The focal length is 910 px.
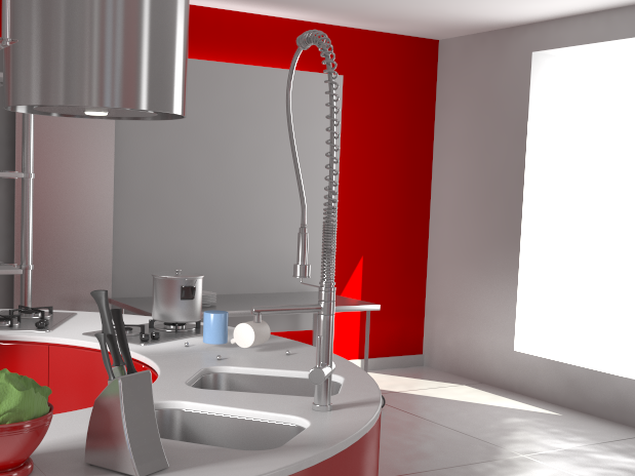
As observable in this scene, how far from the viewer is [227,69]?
5.96 meters

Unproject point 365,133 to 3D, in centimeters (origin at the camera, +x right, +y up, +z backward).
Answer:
(36, 79, -696)

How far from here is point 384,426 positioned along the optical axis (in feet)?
17.9

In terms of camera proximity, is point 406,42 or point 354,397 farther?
point 406,42

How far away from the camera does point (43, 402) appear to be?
1597mm

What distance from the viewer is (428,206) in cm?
734

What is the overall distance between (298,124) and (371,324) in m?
1.77

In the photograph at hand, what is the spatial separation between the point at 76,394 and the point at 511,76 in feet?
14.9

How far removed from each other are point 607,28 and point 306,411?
14.9 feet

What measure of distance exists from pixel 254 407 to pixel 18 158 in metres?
3.50

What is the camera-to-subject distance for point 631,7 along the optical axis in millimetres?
5773

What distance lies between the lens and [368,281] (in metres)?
7.07

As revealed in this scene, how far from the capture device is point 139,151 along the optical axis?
18.6 ft

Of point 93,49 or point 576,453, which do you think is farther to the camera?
point 576,453

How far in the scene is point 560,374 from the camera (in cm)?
621

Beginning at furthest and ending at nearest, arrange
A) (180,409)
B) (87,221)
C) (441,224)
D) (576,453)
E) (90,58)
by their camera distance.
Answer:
(441,224) → (87,221) → (576,453) → (90,58) → (180,409)

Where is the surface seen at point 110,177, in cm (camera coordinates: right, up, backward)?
(-126, 37, -550)

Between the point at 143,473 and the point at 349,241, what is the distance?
536 centimetres

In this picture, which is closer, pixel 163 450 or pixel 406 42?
pixel 163 450

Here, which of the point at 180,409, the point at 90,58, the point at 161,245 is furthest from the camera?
the point at 161,245

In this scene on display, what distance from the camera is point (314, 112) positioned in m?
6.35

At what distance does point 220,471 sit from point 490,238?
209 inches

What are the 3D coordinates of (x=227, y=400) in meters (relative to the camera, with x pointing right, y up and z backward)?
(-0.22, -0.40, -2.24)
